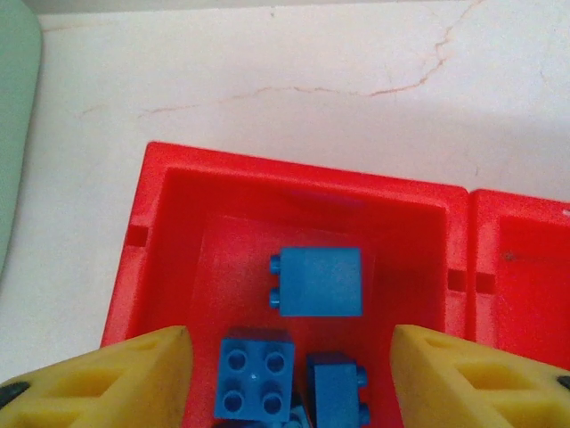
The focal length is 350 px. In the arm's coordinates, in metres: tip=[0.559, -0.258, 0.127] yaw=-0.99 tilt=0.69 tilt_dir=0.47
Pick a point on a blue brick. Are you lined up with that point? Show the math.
Blue brick: pixel (335, 376)
Going straight down, the gripper lands at: (275, 322)
Gap right in the picture ≈ 0.024 m
Gap up in the picture ≈ -0.022 m
Picture right, in the arm's axes = (cos(yaw), sin(yaw)) = (cos(-0.99), sin(-0.99)) = (0.549, -0.836)
Picture up, in the arm's axes = (-sin(yaw), cos(yaw)) = (0.836, 0.549)
Move = gap right × picture right + gap up × picture up = 0.024 × (0.549, -0.836) + (-0.022) × (0.836, 0.549) = (-0.005, -0.032) m
Target = tip + move = (0.559, -0.258) + (-0.005, -0.032) = (0.554, -0.290) m
Length of the move = √((-0.005)² + (-0.032)²) = 0.032 m
Lined up (within 0.02 m)? 0.032 ≥ 0.02, so no
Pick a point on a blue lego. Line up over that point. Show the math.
Blue lego: pixel (319, 278)
Going straight down, the gripper lands at: (275, 322)
Gap right in the picture ≈ 0.018 m
Gap up in the picture ≈ 0.020 m
Picture right, in the arm's axes = (cos(yaw), sin(yaw)) = (cos(-0.99), sin(-0.99)) = (0.549, -0.836)
Picture up, in the arm's axes = (-sin(yaw), cos(yaw)) = (0.836, 0.549)
Move = gap right × picture right + gap up × picture up = 0.018 × (0.549, -0.836) + 0.020 × (0.836, 0.549) = (0.027, -0.004) m
Target = tip + move = (0.559, -0.258) + (0.027, -0.004) = (0.586, -0.262) m
Length of the move = √(0.027² + (-0.004)²) = 0.027 m
Lined up before moving (within 0.02 m)? 0.027 ≥ 0.02, so no
